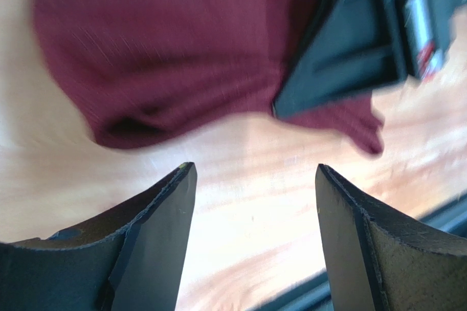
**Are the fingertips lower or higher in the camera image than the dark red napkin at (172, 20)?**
Lower

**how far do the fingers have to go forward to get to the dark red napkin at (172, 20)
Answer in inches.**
3.2 inches

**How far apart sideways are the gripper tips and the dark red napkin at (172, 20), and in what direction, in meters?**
Left by 0.047 meters

